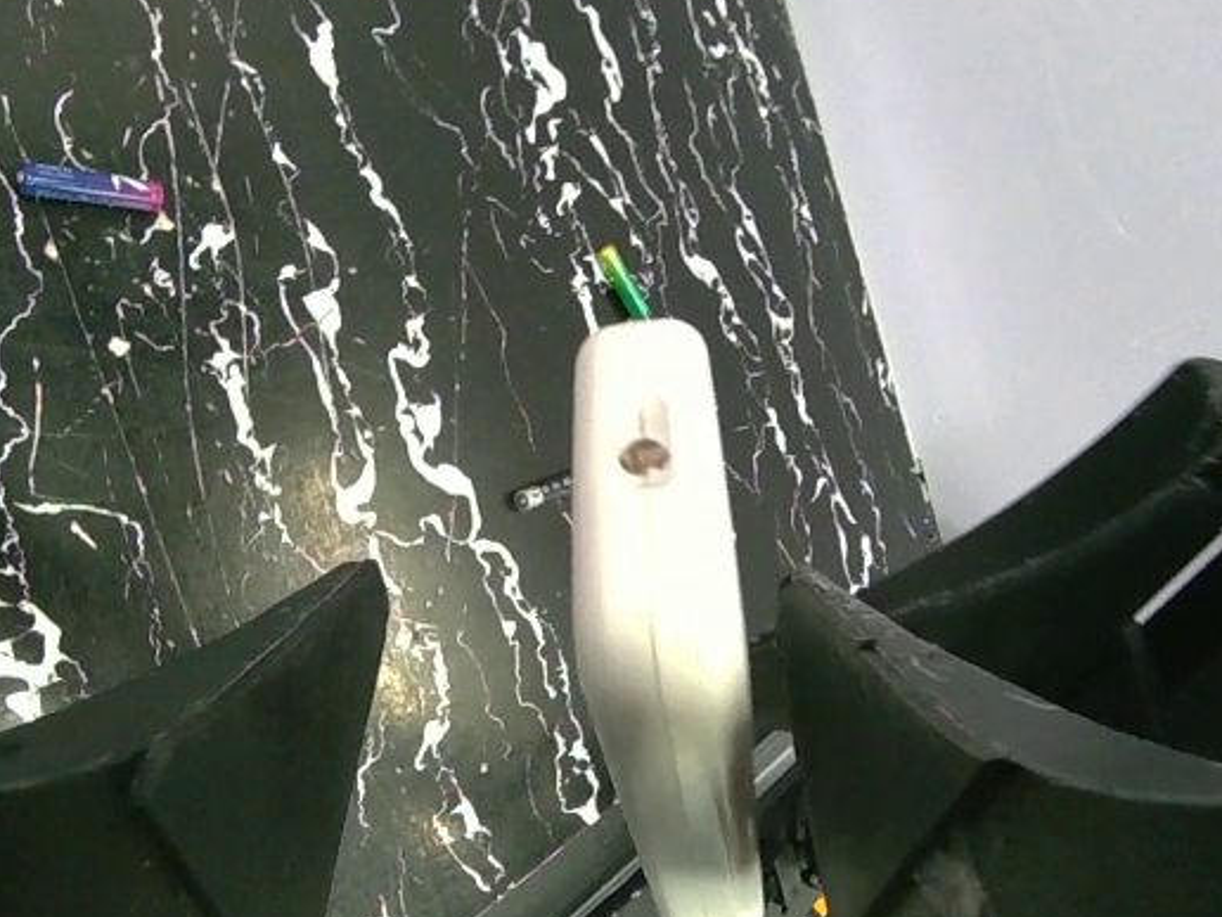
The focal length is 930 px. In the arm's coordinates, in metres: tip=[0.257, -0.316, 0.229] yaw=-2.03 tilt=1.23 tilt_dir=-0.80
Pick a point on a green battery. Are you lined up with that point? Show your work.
Green battery: pixel (609, 257)
Where the gripper would land, going straight down: (133, 627)
Gap right in the picture ~ 0.207 m
Gap up in the picture ~ 0.196 m
Picture right, in the arm's axes = (cos(yaw), sin(yaw)) = (cos(-2.03), sin(-2.03)) = (-0.443, -0.896)
Picture up, in the arm's axes = (-sin(yaw), cos(yaw)) = (0.896, -0.443)
Move = gap right * picture right + gap up * picture up = 0.207 * (-0.443, -0.896) + 0.196 * (0.896, -0.443) = (0.084, -0.272) m
New position = tip + move = (0.257, -0.316) + (0.084, -0.272) = (0.341, -0.588) m
Length of the move = sqrt(0.084**2 + (-0.272)**2) = 0.285 m
Lined up (within 0.02 m)? 0.285 >= 0.02, so no
